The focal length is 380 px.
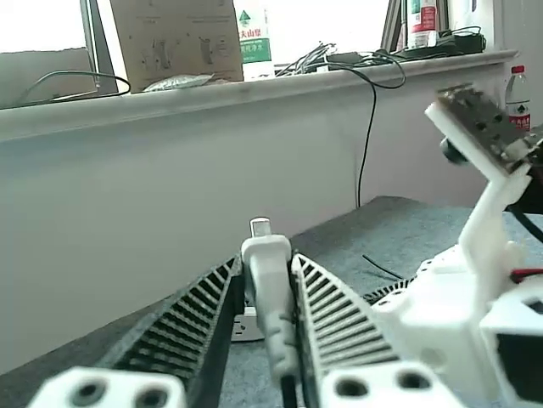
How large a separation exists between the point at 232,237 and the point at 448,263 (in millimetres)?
447

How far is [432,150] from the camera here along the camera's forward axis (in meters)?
0.93

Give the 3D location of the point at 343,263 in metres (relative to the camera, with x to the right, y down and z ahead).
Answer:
(0.099, 0.081, 0.531)

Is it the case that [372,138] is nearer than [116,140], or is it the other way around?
[116,140]

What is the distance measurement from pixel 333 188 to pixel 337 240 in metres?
0.14

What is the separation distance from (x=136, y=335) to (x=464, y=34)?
1.20 m

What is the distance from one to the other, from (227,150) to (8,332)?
34.9 centimetres

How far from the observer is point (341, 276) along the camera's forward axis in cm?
49.3

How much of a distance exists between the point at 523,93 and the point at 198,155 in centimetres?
101.1

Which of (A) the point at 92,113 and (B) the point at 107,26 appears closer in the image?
(A) the point at 92,113

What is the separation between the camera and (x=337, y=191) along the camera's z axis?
736mm

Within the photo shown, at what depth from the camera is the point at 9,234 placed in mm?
412

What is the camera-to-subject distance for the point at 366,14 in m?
0.97

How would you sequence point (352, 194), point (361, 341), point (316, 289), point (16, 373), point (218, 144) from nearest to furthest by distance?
1. point (361, 341)
2. point (316, 289)
3. point (16, 373)
4. point (218, 144)
5. point (352, 194)

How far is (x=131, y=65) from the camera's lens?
1.704 feet

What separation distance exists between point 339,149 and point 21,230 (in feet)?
1.71

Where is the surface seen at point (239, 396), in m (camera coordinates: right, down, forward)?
(-0.026, 0.157, 0.315)

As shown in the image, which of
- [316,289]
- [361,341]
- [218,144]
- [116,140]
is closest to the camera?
[361,341]

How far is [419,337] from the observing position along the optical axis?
0.16m

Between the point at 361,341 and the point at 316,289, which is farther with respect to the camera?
the point at 316,289

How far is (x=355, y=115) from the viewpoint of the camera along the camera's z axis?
0.74 meters

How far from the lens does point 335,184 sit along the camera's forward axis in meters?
0.73

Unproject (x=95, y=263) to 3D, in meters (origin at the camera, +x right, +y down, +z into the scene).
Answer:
(-0.216, 0.071, 0.471)
